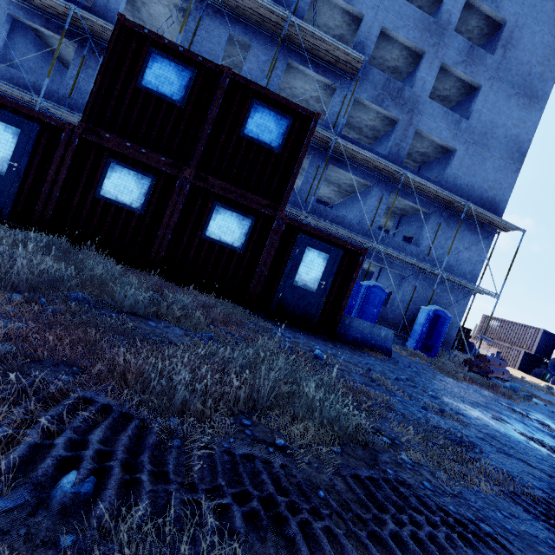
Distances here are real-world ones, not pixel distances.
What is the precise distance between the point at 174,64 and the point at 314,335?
23.7 ft

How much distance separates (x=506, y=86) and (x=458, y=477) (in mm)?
22747

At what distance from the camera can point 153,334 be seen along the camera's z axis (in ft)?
10.6

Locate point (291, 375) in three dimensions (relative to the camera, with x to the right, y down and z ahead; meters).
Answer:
(0.16, 1.10, 3.11)

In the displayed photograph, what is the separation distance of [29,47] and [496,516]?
23.2 metres

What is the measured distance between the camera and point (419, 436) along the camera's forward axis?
120 inches

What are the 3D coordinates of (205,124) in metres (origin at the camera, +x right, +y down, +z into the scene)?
(-1.69, -3.57, 6.48)

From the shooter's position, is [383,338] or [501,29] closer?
[383,338]

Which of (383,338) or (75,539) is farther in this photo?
(383,338)

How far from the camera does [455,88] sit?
17.7 metres

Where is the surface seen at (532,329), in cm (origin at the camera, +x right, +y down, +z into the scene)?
(2531, 511, 2750)

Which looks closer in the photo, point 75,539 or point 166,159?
point 75,539

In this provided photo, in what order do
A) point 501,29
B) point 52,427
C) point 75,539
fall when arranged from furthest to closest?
1. point 501,29
2. point 52,427
3. point 75,539

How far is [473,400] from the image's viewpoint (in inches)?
260

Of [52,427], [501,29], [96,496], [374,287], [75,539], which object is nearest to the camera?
[75,539]

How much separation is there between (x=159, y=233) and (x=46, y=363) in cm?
492

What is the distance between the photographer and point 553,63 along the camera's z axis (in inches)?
669

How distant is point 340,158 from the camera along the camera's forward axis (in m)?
15.0

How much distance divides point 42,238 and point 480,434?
8.07m

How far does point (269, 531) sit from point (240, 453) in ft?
1.78

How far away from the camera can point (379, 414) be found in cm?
342

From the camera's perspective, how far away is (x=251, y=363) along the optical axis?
317 cm

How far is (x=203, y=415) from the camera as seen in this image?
205cm
